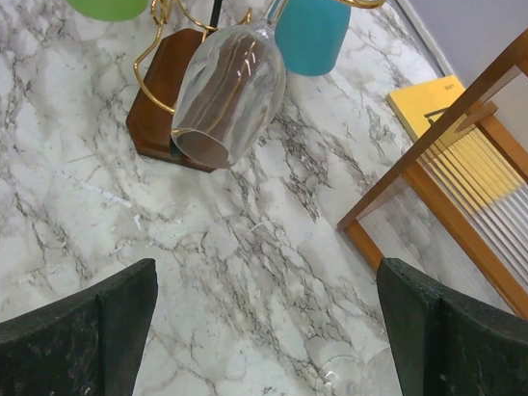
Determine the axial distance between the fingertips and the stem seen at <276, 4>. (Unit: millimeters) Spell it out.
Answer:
one hundred eighty-one millimetres
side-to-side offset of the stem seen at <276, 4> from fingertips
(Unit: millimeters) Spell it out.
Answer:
right by four millimetres
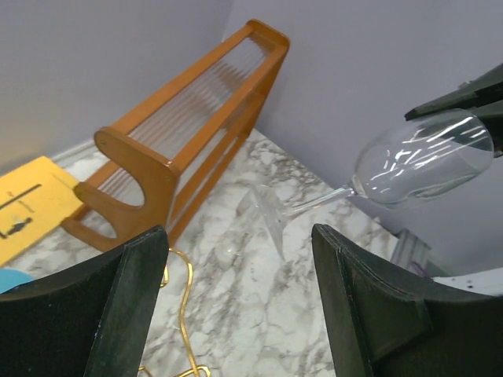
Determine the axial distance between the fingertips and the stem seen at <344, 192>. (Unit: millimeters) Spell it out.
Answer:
ninety-eight millimetres
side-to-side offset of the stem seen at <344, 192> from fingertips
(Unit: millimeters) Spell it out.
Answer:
right by ninety millimetres
